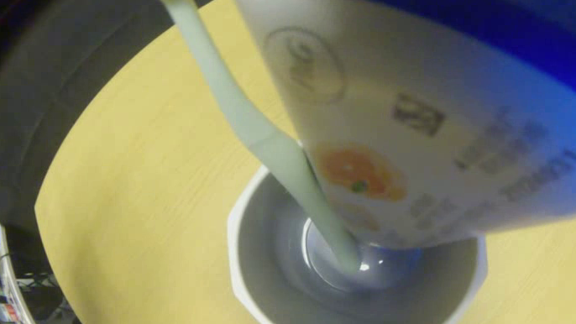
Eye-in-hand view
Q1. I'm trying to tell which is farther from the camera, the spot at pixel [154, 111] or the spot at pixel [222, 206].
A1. The spot at pixel [154, 111].

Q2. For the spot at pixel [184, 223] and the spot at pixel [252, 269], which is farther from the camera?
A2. The spot at pixel [184, 223].

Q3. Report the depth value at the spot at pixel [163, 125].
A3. 276 mm.

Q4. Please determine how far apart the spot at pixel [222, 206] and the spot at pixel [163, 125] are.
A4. 132 mm.

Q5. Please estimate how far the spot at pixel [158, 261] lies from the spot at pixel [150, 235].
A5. 30 mm.

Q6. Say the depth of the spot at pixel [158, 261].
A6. 230 mm.

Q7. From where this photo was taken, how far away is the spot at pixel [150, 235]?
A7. 240 mm.

